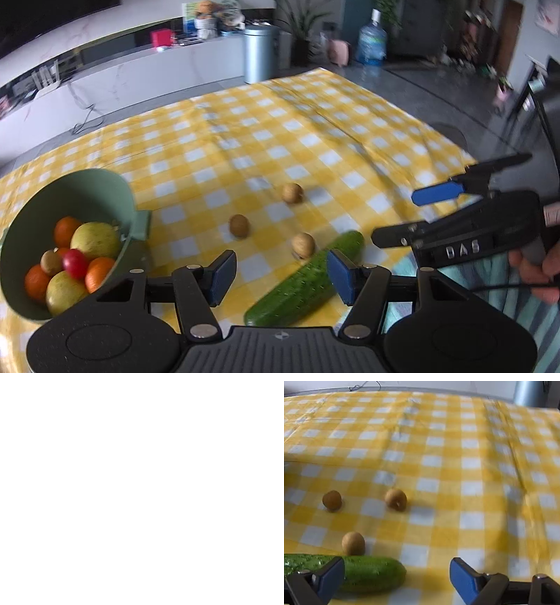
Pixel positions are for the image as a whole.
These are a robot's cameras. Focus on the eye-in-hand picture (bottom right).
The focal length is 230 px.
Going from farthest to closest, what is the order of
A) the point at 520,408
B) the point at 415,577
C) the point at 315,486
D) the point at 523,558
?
1. the point at 520,408
2. the point at 315,486
3. the point at 523,558
4. the point at 415,577

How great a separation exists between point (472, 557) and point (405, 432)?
27.0cm

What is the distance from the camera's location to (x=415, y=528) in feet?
0.895

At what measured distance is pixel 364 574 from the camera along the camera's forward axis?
0.642 ft

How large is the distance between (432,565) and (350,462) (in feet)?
0.704

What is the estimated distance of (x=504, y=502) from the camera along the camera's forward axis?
0.297m

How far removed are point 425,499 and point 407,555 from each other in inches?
3.42

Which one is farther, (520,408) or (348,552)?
(520,408)

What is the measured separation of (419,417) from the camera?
18.26 inches

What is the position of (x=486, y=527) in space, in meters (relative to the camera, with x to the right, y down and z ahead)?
(0.078, 0.040, 0.270)

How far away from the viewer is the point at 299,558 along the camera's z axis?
197mm

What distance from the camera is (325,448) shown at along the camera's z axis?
384mm

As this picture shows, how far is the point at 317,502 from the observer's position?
0.295 metres

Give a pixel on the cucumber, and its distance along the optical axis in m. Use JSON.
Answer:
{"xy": [369, 574], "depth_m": 0.197}

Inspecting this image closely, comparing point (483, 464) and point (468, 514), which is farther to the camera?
point (483, 464)

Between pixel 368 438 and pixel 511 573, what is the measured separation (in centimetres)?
32.0

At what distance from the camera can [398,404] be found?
19.98 inches

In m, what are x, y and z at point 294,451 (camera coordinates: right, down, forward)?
(-0.234, -0.082, 0.379)
